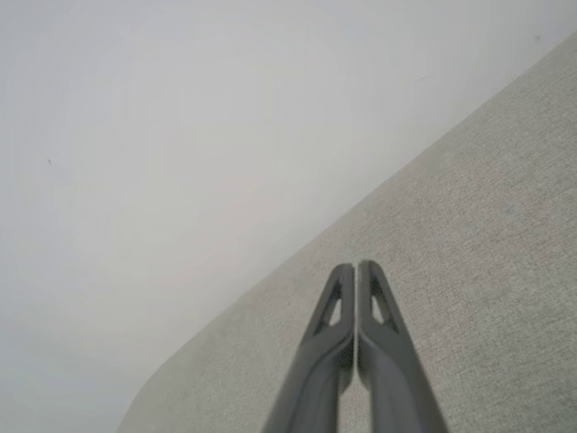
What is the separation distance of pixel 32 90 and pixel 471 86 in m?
0.45

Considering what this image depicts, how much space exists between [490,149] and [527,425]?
0.678 ft

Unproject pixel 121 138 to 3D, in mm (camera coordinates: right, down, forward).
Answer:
(-176, -83, 439)

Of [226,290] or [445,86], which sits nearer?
[445,86]

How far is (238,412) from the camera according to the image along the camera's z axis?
0.35 meters

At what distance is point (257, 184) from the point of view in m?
0.47

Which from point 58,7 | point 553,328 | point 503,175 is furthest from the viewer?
point 58,7

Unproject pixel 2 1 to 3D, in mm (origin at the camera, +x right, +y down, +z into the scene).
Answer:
(-258, -195, 373)

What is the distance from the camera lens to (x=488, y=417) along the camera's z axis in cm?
17.6

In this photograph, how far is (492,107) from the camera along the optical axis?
332 millimetres

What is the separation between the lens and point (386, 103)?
40.8 cm

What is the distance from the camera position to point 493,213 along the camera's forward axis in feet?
0.81

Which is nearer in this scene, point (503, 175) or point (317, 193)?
point (503, 175)

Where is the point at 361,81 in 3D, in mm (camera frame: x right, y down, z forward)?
(77, -143, 398)

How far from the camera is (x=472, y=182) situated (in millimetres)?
283

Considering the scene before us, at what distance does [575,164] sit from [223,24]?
326 mm

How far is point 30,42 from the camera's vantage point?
0.39 meters

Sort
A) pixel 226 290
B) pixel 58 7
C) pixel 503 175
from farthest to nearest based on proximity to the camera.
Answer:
pixel 226 290 > pixel 58 7 > pixel 503 175

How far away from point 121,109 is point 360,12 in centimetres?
26.2

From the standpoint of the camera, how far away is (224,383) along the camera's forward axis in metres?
0.41

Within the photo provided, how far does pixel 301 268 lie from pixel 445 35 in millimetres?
290

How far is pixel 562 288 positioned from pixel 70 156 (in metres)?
0.47

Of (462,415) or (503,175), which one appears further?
(503,175)
